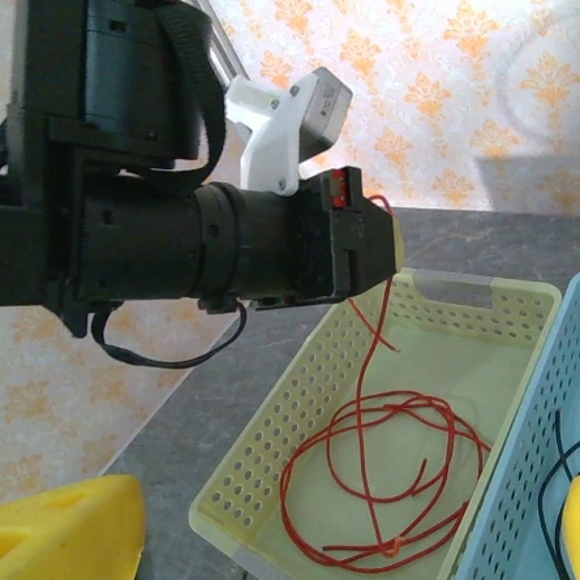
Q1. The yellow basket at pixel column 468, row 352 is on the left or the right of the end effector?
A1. Right.

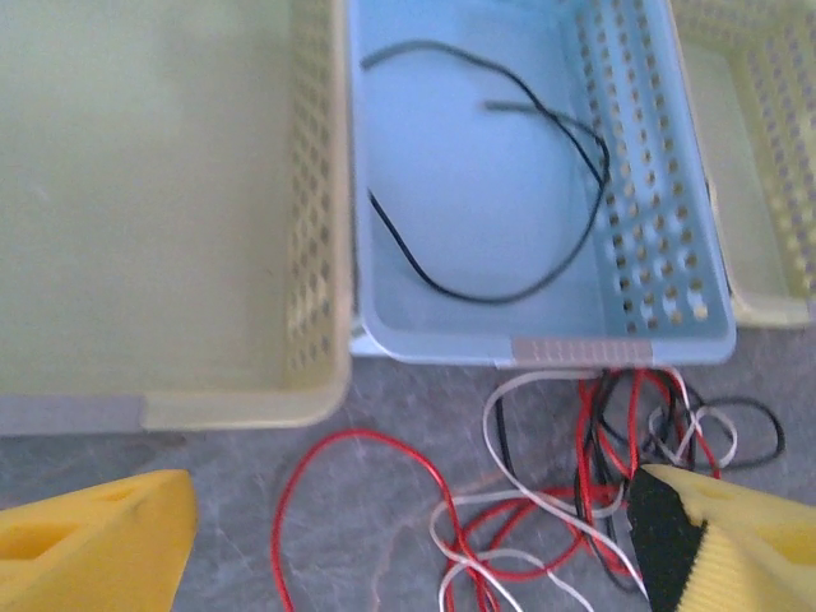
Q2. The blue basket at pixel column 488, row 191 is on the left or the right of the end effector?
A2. Right.

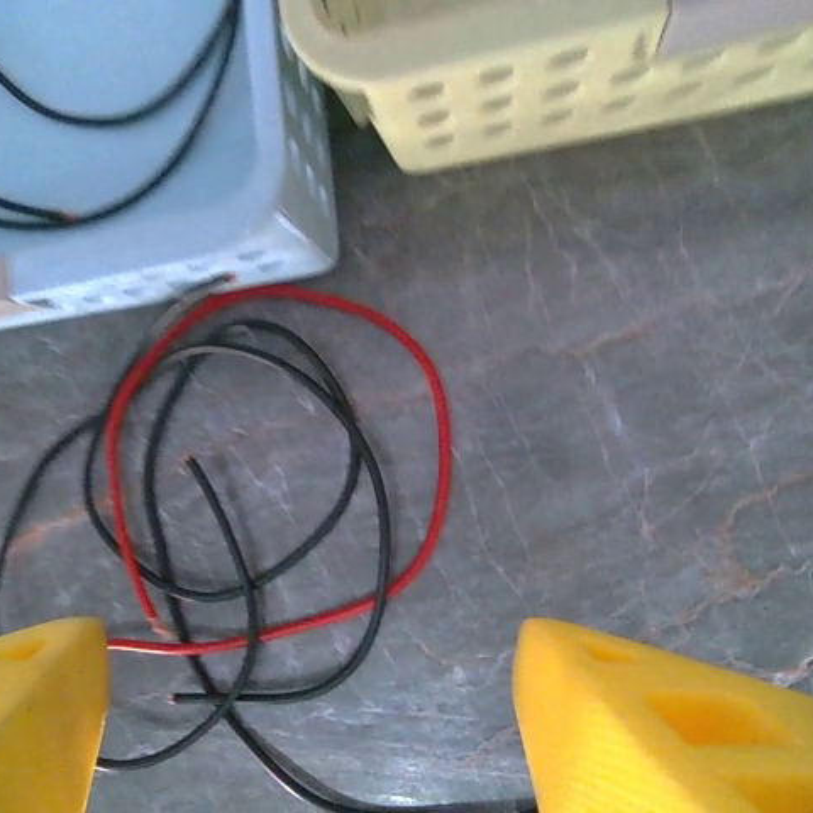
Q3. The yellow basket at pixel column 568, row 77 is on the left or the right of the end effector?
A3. Right.

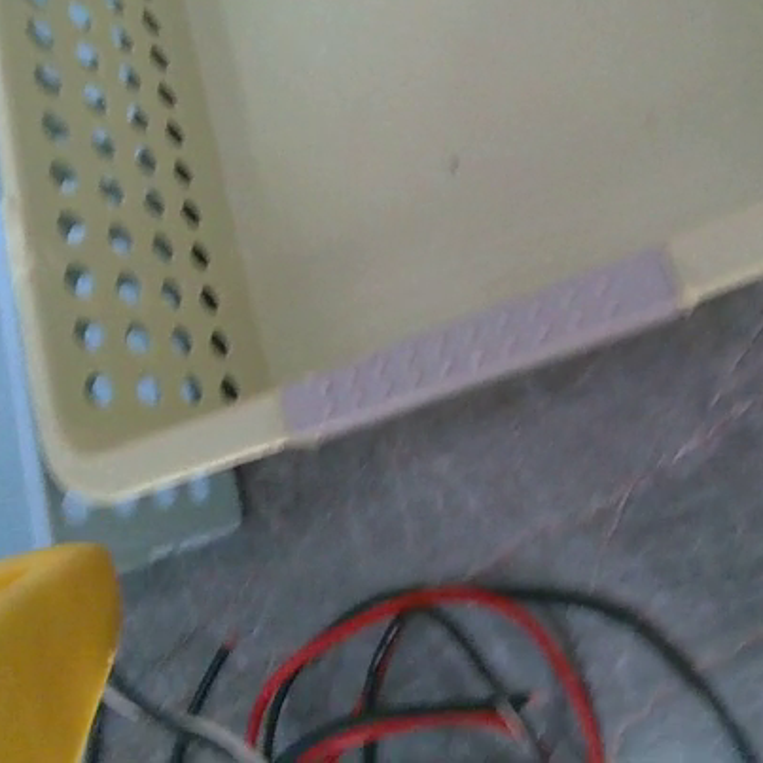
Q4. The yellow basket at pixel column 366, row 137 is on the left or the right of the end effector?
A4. Left.

